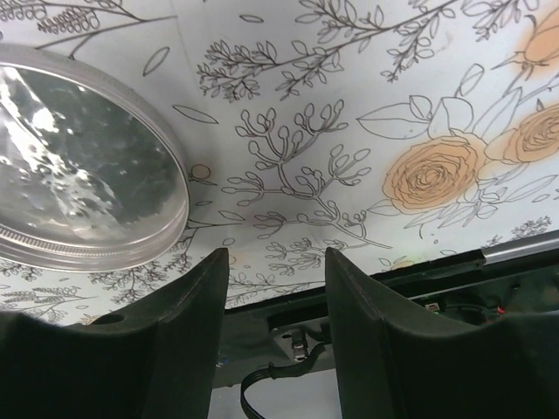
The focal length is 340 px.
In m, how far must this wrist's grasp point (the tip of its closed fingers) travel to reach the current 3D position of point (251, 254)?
0.017

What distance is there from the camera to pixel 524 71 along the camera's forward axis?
10.5 centimetres

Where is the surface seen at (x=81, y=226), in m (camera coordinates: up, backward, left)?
(-0.005, -0.134, 0.078)

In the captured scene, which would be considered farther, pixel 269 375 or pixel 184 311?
pixel 269 375

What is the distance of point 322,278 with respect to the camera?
184mm

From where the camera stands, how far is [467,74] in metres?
0.104

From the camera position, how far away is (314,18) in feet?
0.290

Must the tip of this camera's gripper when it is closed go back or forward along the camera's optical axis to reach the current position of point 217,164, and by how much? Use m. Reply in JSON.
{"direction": "back", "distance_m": 0.029}

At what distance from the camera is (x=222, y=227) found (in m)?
0.145

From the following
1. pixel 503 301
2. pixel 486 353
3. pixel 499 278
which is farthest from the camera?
pixel 503 301

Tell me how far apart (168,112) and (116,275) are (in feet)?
0.312

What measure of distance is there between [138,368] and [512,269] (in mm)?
210

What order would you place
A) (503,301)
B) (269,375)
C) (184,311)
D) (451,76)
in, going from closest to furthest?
(184,311) → (451,76) → (503,301) → (269,375)

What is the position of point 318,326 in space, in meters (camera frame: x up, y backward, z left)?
(-0.073, -0.220, -0.025)

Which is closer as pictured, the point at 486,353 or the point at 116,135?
the point at 486,353

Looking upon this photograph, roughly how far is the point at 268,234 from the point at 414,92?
80 millimetres

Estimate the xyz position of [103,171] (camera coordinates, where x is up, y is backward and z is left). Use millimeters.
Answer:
(14, -117, 60)

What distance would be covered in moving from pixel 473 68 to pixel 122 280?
0.168m

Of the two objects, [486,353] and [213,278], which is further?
[213,278]

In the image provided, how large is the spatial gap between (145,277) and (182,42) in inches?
4.54

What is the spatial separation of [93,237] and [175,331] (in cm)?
8.6

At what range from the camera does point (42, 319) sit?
186 mm

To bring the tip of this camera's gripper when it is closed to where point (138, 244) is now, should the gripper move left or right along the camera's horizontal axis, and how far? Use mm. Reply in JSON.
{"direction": "left", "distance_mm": 58}

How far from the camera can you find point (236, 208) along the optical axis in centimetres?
13.7

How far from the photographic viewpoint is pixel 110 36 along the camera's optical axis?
0.086 metres

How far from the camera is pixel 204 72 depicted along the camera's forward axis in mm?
96

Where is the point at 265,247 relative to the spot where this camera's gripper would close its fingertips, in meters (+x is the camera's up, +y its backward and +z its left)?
(0.003, -0.009, 0.005)
